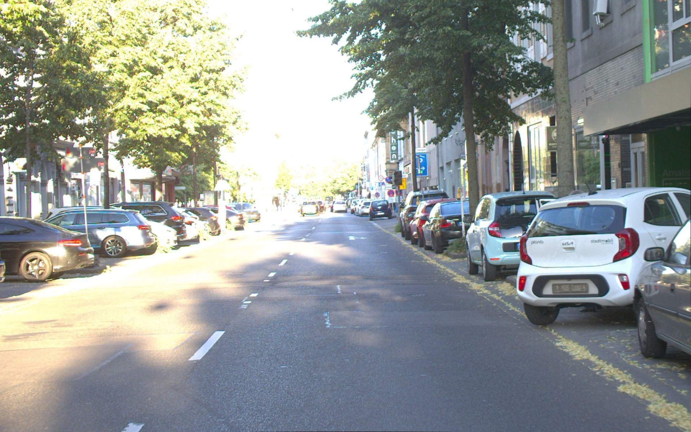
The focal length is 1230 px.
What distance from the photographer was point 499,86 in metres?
32.3

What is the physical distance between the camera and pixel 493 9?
29956mm

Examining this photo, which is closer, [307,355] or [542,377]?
[542,377]

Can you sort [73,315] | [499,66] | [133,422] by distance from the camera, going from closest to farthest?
[133,422] → [73,315] → [499,66]

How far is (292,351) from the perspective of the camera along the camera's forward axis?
1238 cm

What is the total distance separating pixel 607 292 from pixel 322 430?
6004 mm

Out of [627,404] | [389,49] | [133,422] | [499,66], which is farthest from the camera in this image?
[499,66]

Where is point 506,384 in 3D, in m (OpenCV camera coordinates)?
(1.35, 1.42, 10.19)

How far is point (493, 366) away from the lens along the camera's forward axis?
1123 centimetres

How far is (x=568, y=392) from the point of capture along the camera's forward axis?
972 centimetres

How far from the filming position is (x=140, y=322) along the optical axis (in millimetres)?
16111

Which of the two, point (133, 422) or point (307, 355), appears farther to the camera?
point (307, 355)

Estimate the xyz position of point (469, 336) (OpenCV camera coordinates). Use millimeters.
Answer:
(1401, 1374, 13631)

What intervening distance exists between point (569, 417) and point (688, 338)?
191cm

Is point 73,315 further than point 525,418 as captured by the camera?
Yes

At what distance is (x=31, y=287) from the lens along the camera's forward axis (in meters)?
24.5

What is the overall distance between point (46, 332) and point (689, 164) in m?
15.2

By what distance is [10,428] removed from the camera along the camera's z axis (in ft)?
28.0

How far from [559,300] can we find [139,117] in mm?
36777

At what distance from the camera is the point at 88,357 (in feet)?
40.6

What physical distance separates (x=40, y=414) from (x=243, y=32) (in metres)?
44.0

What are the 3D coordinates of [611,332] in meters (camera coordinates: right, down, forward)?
(2.95, 1.31, 13.56)

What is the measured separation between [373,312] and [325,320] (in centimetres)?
126
